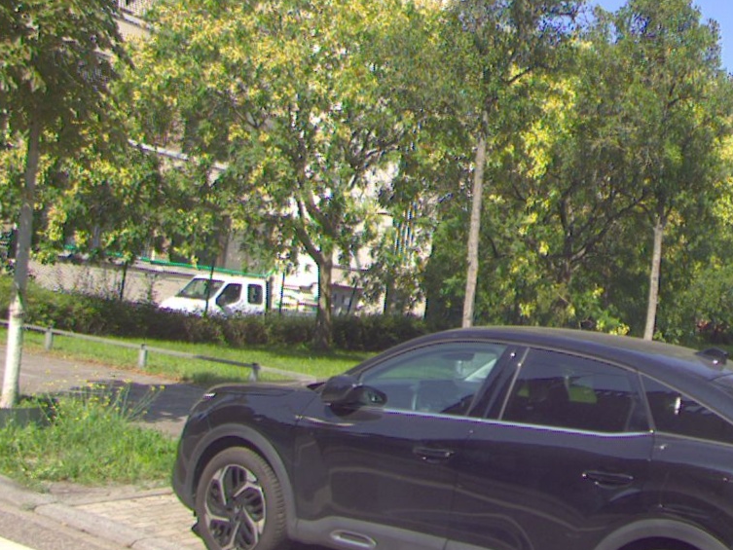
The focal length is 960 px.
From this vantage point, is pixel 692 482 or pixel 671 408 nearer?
pixel 692 482

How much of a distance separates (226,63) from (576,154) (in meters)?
6.81

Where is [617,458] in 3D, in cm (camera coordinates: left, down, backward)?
(-112, 79, -416)

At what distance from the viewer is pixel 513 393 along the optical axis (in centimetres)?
469

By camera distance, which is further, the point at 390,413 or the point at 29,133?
the point at 29,133

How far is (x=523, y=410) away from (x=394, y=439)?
0.79 metres

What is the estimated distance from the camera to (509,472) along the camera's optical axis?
174 inches

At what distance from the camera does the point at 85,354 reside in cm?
1620

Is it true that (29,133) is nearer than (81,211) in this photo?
Yes

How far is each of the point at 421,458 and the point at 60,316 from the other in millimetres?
16163

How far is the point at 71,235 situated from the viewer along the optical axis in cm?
2021

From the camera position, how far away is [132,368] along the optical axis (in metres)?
15.1

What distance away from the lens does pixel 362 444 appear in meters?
4.94

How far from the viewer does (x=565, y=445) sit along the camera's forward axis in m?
4.36

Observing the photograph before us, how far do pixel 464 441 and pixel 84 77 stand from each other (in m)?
7.27

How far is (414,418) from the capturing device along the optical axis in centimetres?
496

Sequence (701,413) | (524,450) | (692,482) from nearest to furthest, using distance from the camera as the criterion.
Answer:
(692,482) → (701,413) → (524,450)

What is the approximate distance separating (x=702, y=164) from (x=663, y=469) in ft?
55.6

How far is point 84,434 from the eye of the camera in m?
8.68

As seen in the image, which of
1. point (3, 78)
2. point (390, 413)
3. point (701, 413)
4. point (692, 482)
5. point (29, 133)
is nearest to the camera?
point (692, 482)

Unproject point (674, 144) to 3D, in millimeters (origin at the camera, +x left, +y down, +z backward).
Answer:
(-6059, -2506, -18314)

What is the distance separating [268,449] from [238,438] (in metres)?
0.22

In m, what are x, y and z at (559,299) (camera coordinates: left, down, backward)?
(-4.87, 0.58, -23.67)
